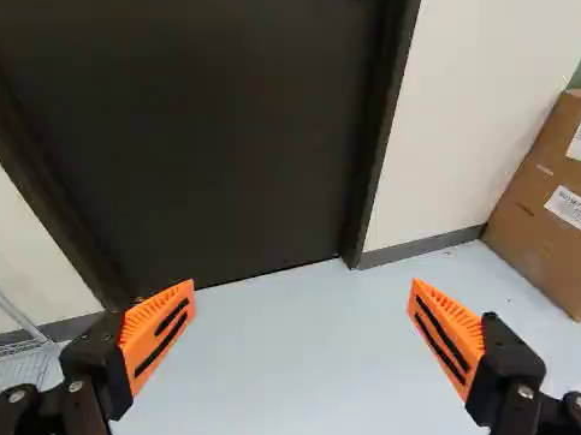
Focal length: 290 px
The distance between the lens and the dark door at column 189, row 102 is 75.3 cm.
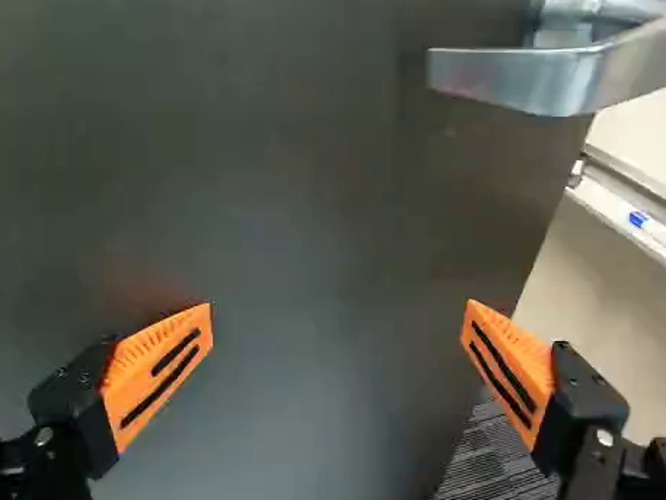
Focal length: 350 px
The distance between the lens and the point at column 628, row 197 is 58.9 cm.
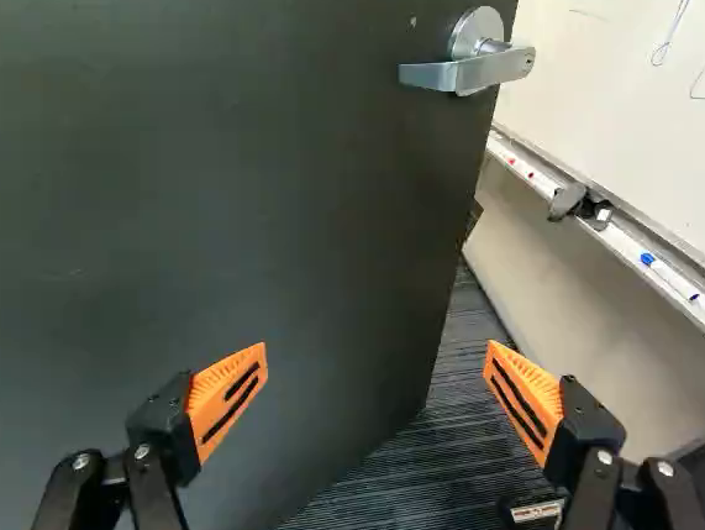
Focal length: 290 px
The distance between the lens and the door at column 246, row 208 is 27.7 cm.
